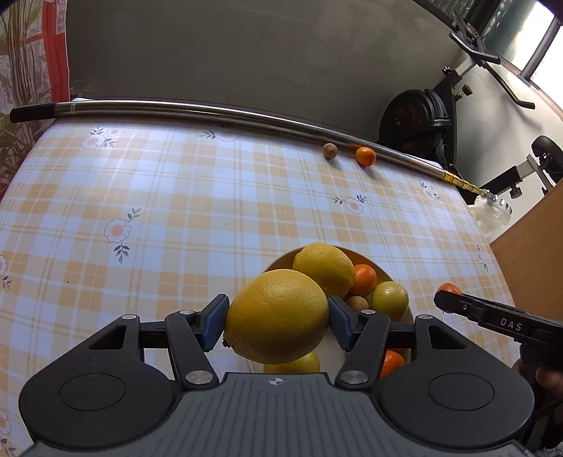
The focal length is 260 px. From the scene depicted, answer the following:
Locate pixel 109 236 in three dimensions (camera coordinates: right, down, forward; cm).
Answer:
(-18.0, -0.1, 24.2)

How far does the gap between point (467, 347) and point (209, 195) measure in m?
0.303

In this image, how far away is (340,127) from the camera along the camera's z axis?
154.6cm

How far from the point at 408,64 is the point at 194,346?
5.570 ft

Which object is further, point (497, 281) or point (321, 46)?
point (321, 46)

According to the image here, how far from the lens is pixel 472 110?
1.017 metres

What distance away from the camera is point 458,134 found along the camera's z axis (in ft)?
3.720

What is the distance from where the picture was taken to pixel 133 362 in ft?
0.199

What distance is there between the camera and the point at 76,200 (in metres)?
0.248

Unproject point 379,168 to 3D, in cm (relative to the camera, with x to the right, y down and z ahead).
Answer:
(20.0, -13.6, 48.0)

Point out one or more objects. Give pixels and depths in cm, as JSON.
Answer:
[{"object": "loose mandarin", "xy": [365, 156], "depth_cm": 44.8}, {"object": "big lemon", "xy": [276, 316], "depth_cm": 11.2}, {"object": "checked tablecloth", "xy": [176, 197], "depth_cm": 29.9}, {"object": "long metal pole", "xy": [218, 112], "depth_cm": 39.0}, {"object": "small brown fruit", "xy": [330, 151], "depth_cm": 42.7}]

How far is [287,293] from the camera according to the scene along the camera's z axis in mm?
118

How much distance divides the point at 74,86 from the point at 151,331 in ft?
5.466

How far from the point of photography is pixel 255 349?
0.113 meters

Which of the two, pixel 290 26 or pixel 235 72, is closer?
pixel 290 26

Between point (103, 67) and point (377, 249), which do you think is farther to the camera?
point (103, 67)

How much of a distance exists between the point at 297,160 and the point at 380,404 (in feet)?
1.295

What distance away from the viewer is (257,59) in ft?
3.729
